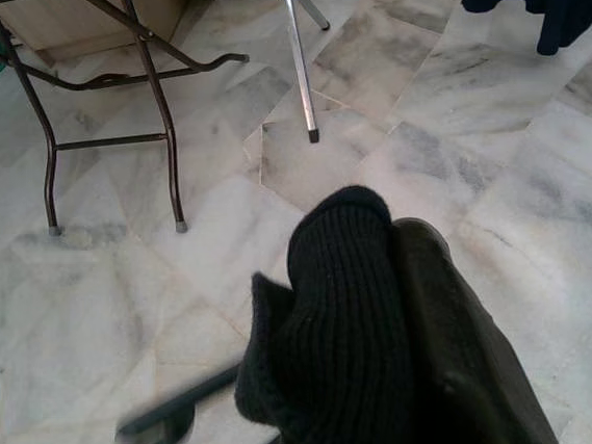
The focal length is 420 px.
the depth at the spot at (75, 440)?
A. 494mm B. 845mm C. 1445mm
Answer:
B
The spot at (85, 189) is how far from the camera?
A. 767mm B. 1863mm C. 1195mm
Answer:
C
Tell me the distance between the spot at (540, 3) and the spot at (85, 189).
A. 2458mm B. 611mm C. 1225mm
Answer:
C
What's the camera's distance to the spot at (97, 186)?
A. 1189mm B. 4035mm C. 645mm D. 2190mm
Answer:
A
camera to the spot at (46, 308) longer than camera to the spot at (540, 3)?
A. No B. Yes
Answer:
B
Please report the distance between the lens and the spot at (271, 160).
A. 740mm B. 1464mm C. 1040mm
Answer:
C
